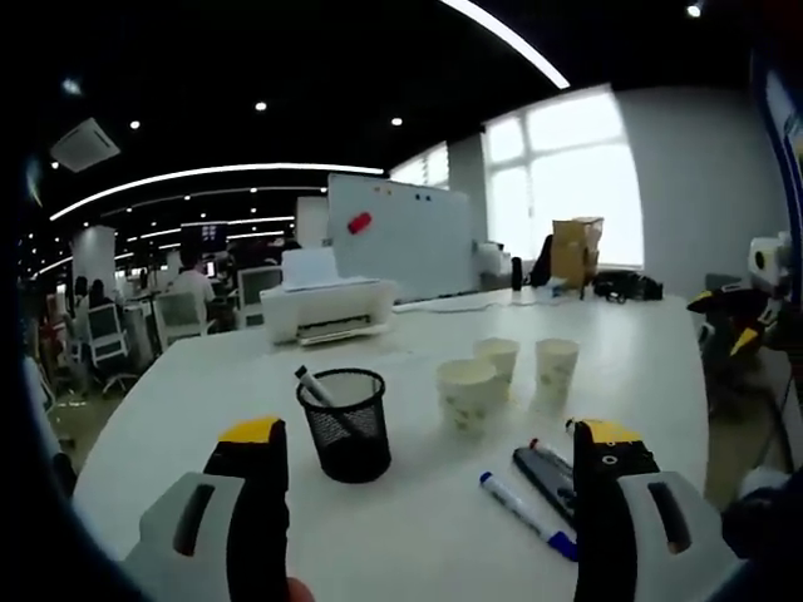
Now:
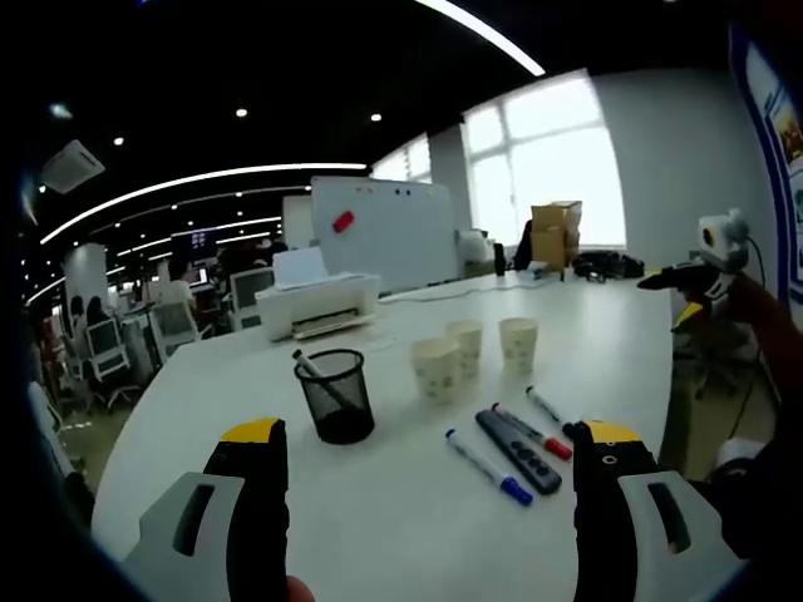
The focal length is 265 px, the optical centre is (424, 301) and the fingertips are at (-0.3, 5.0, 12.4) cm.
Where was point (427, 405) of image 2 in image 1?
[454, 438]
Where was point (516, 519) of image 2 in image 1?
[565, 578]
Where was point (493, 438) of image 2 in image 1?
[536, 483]
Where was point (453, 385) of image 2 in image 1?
[486, 416]
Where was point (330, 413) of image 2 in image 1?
[336, 440]
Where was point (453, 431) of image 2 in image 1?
[489, 475]
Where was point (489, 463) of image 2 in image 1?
[535, 515]
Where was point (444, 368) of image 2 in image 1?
[478, 396]
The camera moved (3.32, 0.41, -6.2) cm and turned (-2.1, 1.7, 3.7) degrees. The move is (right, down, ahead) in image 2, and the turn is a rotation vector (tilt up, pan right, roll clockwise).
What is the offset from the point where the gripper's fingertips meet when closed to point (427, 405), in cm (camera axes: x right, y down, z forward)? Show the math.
Match in image 1: (454, 438)
Lens distortion: too large to triangulate
Depth by eye ≈ 36.2 cm
Right of the camera ≈ 0.4 cm
Down from the camera ≈ 15.0 cm
Offset = (right, down, depth) − fingertips = (0.4, 15.0, 36.2) − (-0.3, 5.0, 12.4) = (0.7, 10.0, 23.8) cm
Between the fingers? no
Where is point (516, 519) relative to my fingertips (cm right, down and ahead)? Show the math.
Match in image 1: (565, 578)
Lens distortion: too large to triangulate
Depth by eye ≈ 15.6 cm
Right of the camera ≈ 7.7 cm
Down from the camera ≈ 18.4 cm
Offset = (right, down, depth) − fingertips = (7.7, 18.4, 15.6) − (-0.3, 5.0, 12.4) = (8.0, 13.4, 3.2) cm
Between the fingers? no
